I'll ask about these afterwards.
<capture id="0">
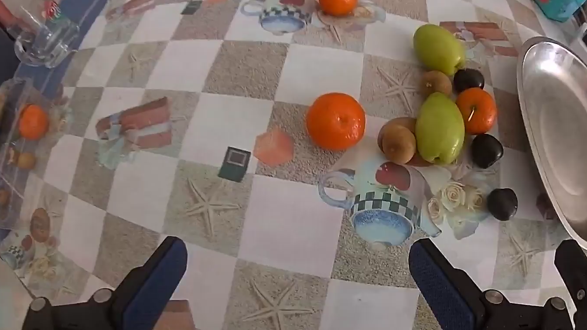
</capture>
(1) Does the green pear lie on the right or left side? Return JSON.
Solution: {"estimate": "right"}
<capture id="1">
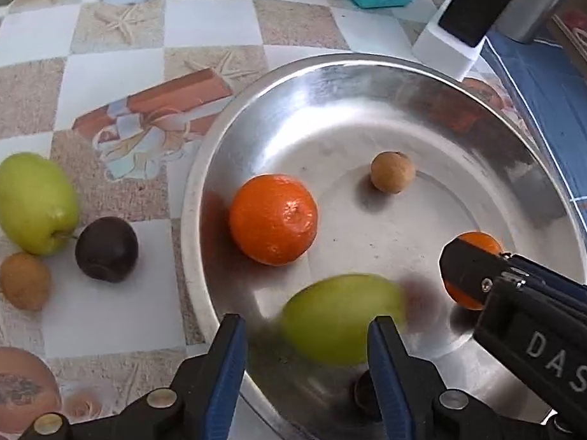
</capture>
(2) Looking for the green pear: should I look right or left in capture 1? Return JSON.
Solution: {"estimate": "left"}
